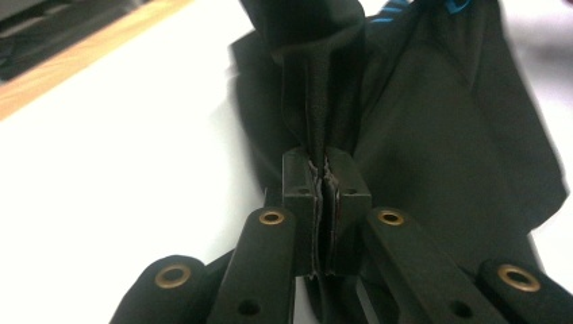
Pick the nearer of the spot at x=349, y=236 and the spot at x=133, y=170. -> spot at x=349, y=236
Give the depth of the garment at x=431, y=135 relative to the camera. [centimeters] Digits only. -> 22.0
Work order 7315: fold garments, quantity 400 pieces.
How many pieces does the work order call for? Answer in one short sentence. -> The work order calls for 400 pieces.
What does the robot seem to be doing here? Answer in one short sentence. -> It seems to be gripping and handling a piece of dark fabric.
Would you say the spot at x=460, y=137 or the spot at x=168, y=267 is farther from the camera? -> spot at x=460, y=137
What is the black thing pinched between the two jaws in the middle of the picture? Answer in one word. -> Cloth
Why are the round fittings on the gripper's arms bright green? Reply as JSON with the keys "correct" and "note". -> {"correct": false, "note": "The round fittings are brass or gold coloured, not bright green."}
